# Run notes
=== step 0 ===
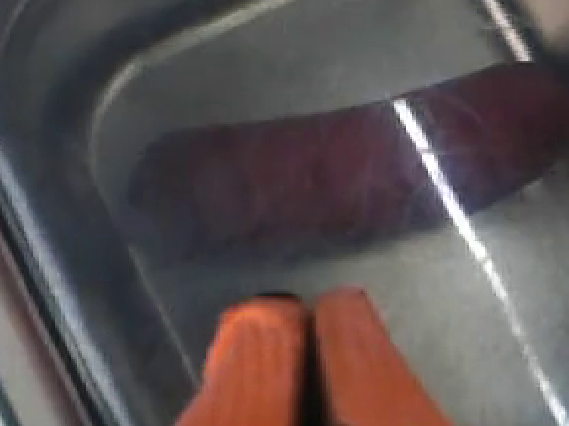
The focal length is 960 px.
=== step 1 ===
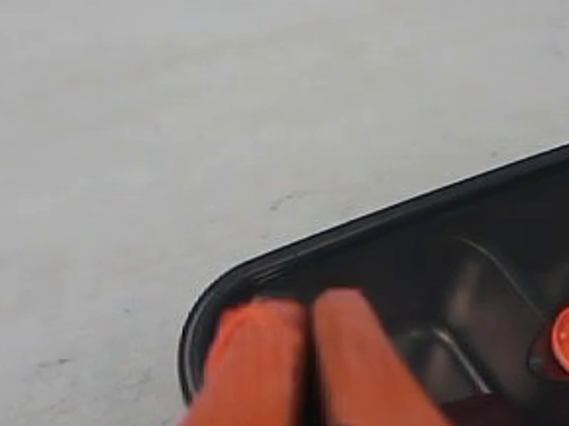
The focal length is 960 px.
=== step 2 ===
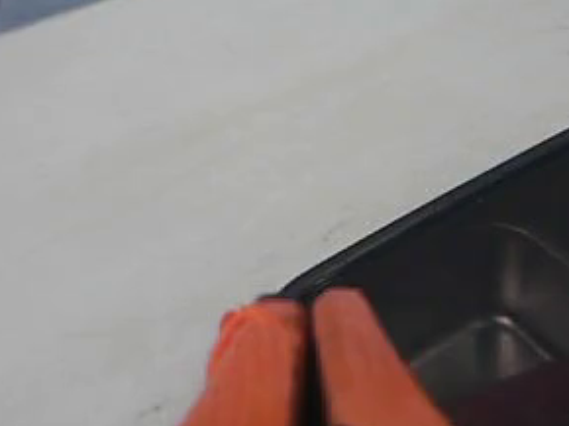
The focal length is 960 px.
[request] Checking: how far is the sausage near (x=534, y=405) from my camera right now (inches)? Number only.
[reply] 14.1
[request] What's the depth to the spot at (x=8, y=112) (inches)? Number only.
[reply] 21.7
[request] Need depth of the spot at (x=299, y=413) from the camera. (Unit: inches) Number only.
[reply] 3.7
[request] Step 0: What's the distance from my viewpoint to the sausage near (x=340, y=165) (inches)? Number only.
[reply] 7.4
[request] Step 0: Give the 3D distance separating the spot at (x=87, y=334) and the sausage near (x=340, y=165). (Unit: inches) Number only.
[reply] 2.5
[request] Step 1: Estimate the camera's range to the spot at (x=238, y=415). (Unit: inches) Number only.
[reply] 3.5
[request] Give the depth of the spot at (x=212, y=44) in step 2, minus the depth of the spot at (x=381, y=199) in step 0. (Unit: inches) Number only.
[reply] 15.5
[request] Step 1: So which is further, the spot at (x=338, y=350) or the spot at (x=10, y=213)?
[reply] spot at (x=10, y=213)
